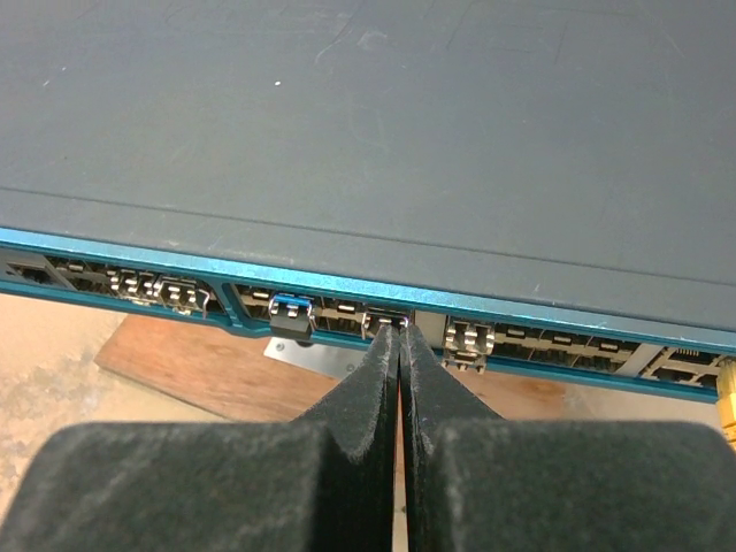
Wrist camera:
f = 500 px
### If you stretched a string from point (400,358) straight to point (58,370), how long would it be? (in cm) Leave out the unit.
52.6

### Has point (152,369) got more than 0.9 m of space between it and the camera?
No

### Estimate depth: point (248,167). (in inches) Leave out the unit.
6.8

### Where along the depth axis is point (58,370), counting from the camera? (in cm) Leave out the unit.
53.2

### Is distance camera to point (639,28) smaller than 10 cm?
No

